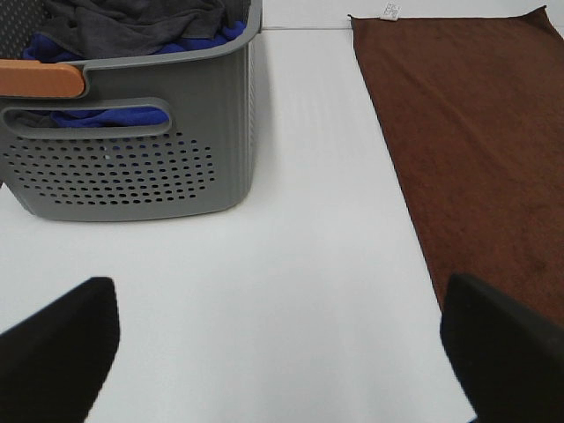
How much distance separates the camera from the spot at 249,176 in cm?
Approx. 46.4 cm.
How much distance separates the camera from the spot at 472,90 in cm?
Approx. 60.6 cm.
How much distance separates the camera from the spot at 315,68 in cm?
Approx. 63.5 cm.
